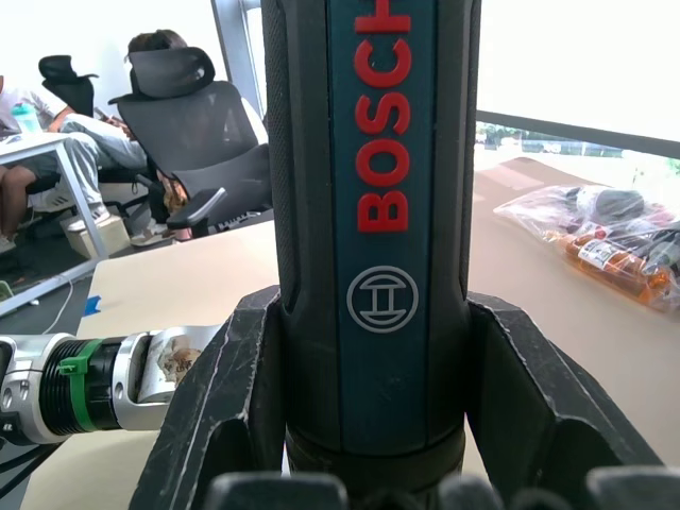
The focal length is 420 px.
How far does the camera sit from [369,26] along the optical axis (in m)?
0.059

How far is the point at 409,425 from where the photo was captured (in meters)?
0.074

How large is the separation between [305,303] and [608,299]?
456mm

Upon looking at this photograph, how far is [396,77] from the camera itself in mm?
61

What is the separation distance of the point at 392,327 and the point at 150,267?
601mm

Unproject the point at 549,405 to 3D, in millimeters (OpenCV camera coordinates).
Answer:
(29, 21, 57)

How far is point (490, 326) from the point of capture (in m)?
0.071

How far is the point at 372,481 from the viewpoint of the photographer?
0.248 feet

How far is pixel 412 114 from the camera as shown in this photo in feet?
0.203

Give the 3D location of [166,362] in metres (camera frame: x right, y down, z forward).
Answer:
(-0.106, 0.069, 0.252)

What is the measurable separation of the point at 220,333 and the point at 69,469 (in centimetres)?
35.0

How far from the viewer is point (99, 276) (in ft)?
1.919

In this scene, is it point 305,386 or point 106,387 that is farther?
point 106,387

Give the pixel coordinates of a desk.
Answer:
(30, 142)

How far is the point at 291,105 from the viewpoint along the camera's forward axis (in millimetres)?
63

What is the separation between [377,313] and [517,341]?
0.074ft

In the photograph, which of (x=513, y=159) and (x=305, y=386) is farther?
(x=513, y=159)

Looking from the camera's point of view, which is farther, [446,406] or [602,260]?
[602,260]
